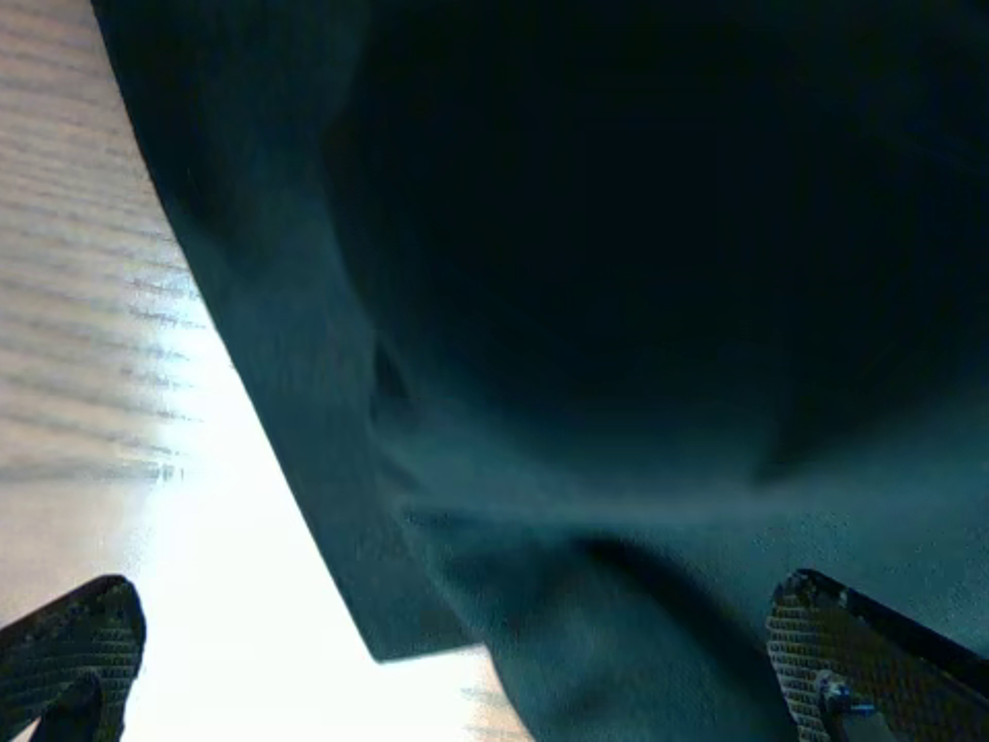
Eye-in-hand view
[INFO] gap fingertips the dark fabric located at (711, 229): 91 millimeters
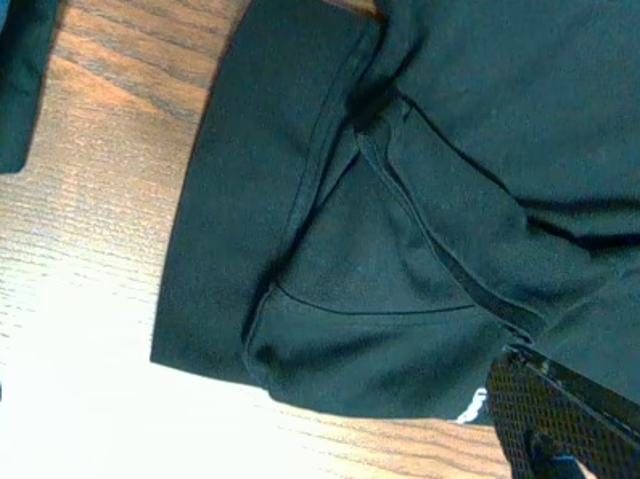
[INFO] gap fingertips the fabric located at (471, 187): 245 millimeters
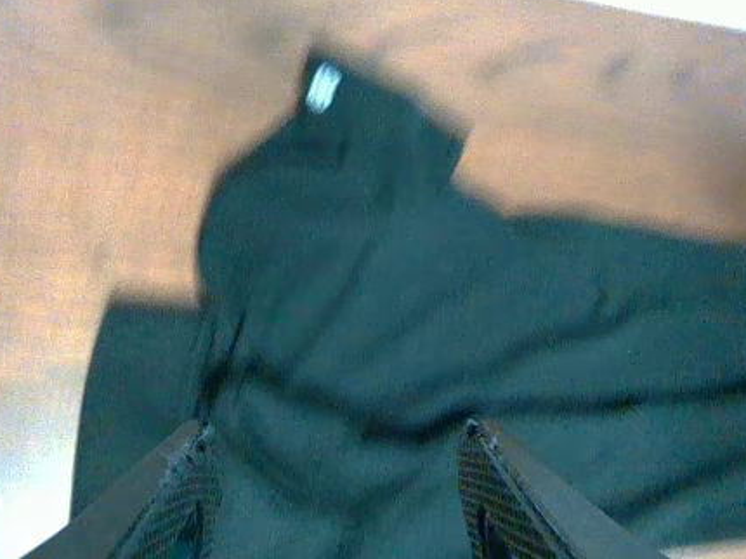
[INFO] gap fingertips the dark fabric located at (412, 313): 350 millimeters
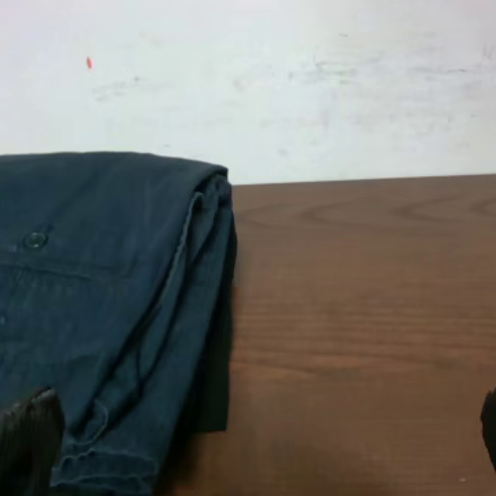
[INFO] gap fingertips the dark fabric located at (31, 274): 226 millimeters
